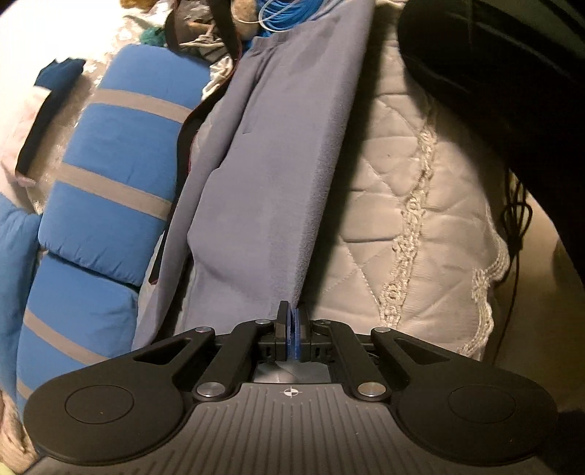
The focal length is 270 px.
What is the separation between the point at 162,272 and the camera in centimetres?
34.5

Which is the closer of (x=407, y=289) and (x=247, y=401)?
(x=247, y=401)

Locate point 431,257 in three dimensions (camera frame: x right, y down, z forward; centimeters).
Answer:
(7.8, 0.7, 13.5)

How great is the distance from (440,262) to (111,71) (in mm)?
813

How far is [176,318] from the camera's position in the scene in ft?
1.165

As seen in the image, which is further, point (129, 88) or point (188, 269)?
point (129, 88)

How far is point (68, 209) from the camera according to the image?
1.559ft

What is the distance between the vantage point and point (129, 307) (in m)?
0.523

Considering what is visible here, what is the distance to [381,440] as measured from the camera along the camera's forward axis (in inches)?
1.63

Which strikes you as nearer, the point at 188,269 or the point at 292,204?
the point at 292,204

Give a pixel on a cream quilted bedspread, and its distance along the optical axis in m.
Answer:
(402,204), 0.151 m

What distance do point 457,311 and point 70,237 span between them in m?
0.703

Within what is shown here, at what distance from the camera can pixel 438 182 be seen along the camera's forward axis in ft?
0.467

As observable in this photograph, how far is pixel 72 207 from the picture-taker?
477 mm

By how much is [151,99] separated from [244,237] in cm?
52.8

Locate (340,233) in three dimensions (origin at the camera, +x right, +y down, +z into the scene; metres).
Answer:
(0.033, -0.007, 0.173)

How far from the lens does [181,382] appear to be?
6.5 centimetres

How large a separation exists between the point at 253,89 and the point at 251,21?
265 millimetres
